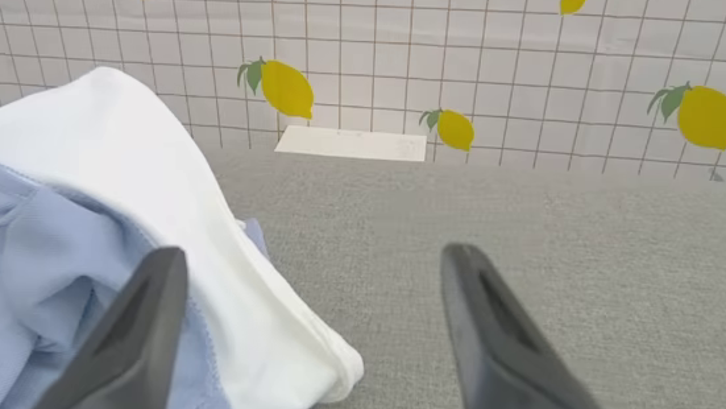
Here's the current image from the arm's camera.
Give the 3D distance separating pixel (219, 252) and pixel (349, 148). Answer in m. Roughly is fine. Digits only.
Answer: 0.73
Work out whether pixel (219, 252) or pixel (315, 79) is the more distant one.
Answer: pixel (315, 79)
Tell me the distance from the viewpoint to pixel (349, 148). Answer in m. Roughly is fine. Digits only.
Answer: 0.96
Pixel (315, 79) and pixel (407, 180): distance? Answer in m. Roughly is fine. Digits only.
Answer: 0.55
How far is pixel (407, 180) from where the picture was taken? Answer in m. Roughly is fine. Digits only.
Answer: 0.45
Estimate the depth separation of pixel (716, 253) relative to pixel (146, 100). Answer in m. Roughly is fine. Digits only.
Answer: 0.11
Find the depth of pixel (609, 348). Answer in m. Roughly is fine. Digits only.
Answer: 0.30
